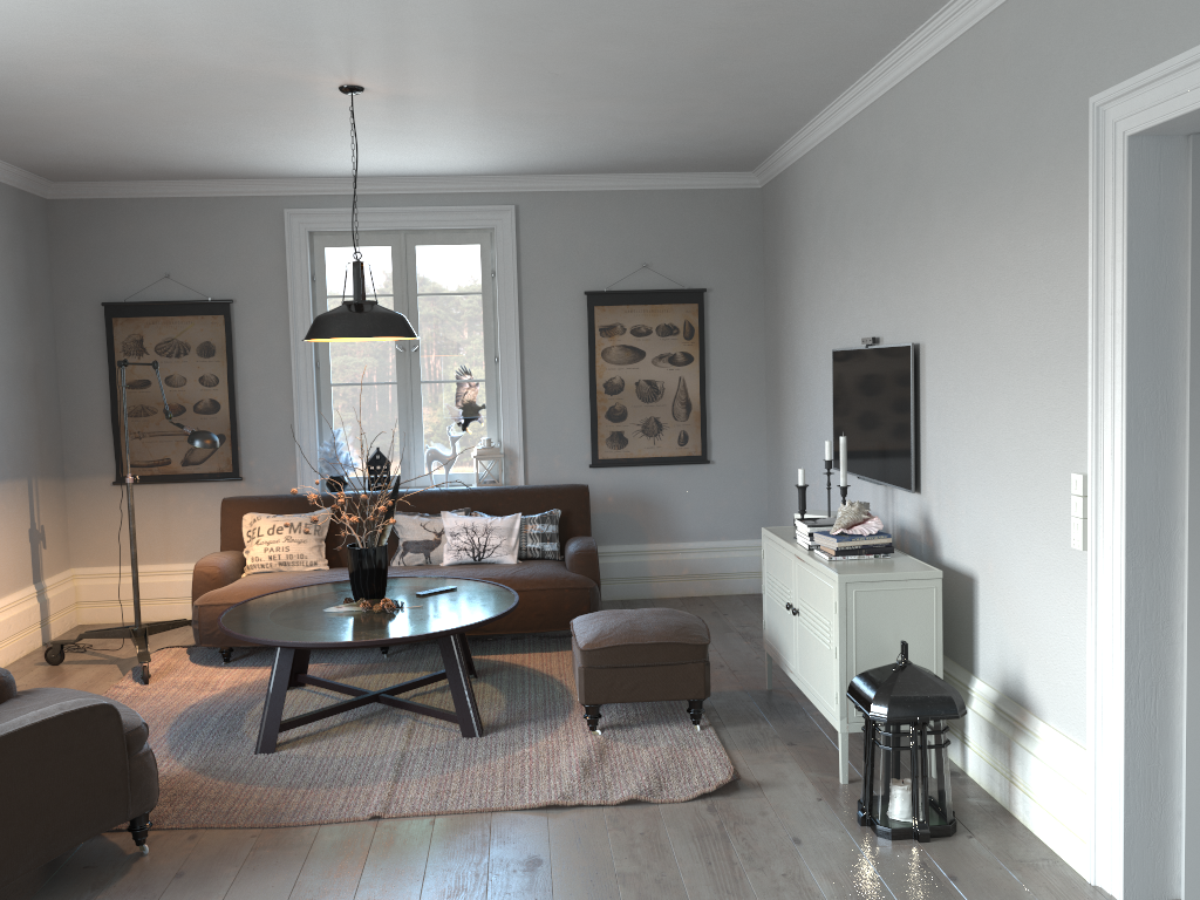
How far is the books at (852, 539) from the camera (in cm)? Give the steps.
Opposite edges: (815, 541), (892, 539)
Real span: about 29.8 cm
Apparent span = sqrt((892 - 815)^2 + (541 - 539)^2) = 77 px
Focal length: about 1040 px
Depth = focal length * real span / apparent span = 1040 * 29.8 / 77 = 402.5 cm
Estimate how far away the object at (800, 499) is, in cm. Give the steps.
Opposite edges: (799, 467), (795, 524)
Real span: about 24.4 cm
Apparent span = sqrt((799 - 795)^2 + (524 - 467)^2) = 57 px
Depth = focal length * real span / apparent span = 1040 * 24.4 / 57 = 445.2 cm
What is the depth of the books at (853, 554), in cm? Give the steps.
Opposite edges: (815, 552), (893, 553)
Real span: about 30.4 cm
Apparent span = sqrt((893 - 815)^2 + (553 - 552)^2) = 78 px
Depth = focal length * real span / apparent span = 1040 * 30.4 / 78 = 405.3 cm
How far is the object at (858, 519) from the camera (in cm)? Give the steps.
Opposite edges: (832, 526), (882, 525)
Real span: about 19.6 cm
Apparent span = sqrt((882 - 832)^2 + (526 - 525)^2) = 50 px
Depth = focal length * real span / apparent span = 1040 * 19.6 / 50 = 407.7 cm
